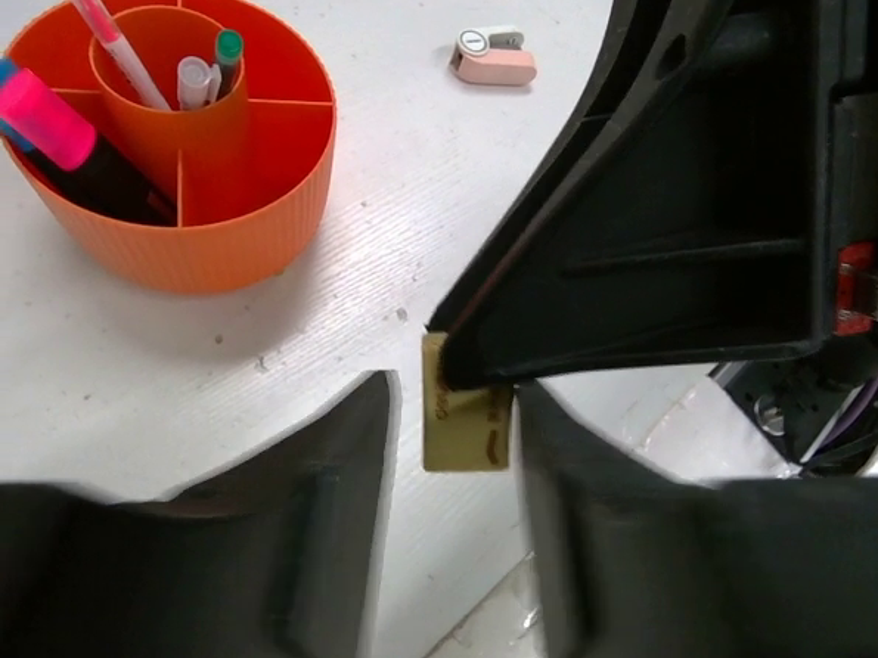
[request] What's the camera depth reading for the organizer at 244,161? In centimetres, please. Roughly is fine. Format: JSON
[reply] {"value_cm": 30}
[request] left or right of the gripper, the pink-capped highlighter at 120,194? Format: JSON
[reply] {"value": "left"}
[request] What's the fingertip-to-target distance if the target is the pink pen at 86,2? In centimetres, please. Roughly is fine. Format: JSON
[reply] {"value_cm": 22}
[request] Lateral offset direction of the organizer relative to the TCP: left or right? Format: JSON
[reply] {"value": "left"}
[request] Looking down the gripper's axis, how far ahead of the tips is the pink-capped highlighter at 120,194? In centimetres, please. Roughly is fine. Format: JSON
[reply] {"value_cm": 13}
